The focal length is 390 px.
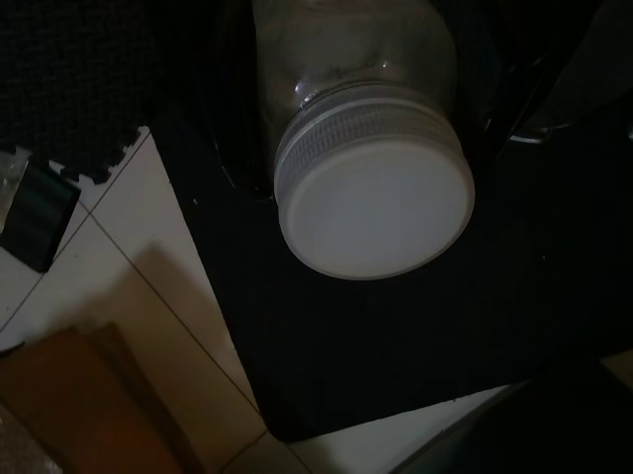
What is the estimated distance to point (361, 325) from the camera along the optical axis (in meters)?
0.71

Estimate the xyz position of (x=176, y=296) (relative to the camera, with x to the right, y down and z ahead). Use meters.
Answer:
(-0.294, 0.107, 0.819)

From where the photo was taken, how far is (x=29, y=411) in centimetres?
54.7

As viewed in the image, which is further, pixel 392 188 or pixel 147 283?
pixel 147 283

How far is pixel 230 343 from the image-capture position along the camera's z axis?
79.1cm

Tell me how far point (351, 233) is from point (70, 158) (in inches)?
34.78

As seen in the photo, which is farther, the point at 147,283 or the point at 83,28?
the point at 147,283

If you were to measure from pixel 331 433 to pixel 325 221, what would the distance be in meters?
0.76

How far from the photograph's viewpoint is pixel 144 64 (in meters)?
0.71

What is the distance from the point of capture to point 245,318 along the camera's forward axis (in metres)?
0.78

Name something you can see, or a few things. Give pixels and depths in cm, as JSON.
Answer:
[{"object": "white lid", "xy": [376, 211], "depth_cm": 6.7}, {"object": "jar", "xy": [361, 168], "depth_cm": 6.1}]

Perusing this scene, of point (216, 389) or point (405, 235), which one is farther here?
point (216, 389)

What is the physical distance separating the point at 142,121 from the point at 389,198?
84.2cm

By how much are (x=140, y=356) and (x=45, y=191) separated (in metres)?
0.43

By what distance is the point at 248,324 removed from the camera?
0.78m

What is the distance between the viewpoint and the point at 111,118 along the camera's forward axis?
0.76 m

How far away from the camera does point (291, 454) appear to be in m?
0.77

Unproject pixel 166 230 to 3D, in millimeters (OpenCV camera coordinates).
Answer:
(-312, -31, 811)
